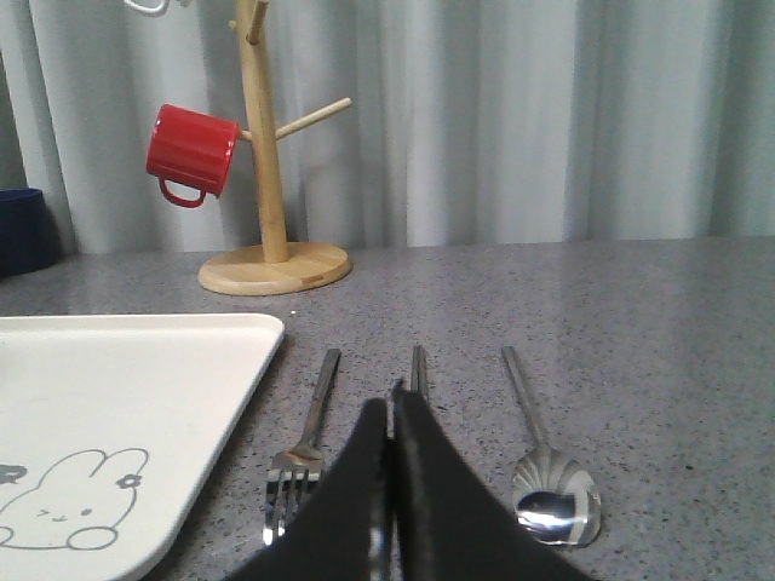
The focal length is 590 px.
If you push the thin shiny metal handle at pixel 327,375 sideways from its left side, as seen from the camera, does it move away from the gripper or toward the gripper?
toward the gripper
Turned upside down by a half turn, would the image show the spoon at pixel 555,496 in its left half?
yes
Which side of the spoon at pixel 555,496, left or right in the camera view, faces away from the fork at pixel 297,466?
right
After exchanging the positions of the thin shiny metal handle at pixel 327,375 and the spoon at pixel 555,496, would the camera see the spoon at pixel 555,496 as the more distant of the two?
yes
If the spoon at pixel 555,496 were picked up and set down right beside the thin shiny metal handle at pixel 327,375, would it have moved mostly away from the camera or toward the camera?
away from the camera
